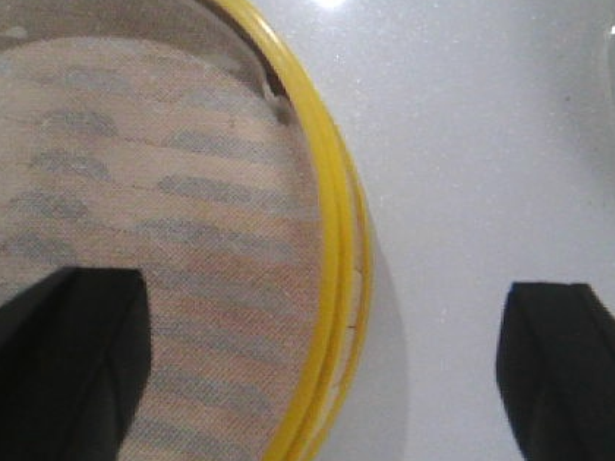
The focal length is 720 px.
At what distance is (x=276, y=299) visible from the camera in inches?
9.52

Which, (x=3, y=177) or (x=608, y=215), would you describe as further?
(x=3, y=177)

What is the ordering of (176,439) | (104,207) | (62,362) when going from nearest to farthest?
(62,362) → (176,439) → (104,207)

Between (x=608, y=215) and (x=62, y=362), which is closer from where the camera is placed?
(x=62, y=362)

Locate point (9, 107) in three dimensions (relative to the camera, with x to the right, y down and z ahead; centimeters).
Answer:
(-11.4, -4.7, 27.5)

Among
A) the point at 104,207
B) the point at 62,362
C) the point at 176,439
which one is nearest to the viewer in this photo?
the point at 62,362

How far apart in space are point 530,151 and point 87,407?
0.674 ft

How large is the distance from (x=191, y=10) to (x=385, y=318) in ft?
0.416

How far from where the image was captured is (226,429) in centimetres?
23.8

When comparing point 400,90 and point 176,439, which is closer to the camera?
point 176,439

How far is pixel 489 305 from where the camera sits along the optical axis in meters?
0.250

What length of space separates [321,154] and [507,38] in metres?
0.105

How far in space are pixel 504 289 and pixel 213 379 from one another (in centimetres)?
10.3

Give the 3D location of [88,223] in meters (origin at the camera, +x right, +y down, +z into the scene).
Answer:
(-0.079, -0.003, 0.263)

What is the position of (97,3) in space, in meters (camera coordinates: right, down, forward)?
(-0.077, -0.083, 0.258)

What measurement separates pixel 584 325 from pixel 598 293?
6.21 inches

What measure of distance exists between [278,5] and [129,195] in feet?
0.318

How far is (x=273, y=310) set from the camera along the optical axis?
0.241 metres

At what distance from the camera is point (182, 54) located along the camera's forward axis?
0.262 m

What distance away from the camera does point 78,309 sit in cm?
10.3

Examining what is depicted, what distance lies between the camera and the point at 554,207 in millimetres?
252

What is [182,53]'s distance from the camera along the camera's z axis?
261 mm

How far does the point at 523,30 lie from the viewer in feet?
0.864
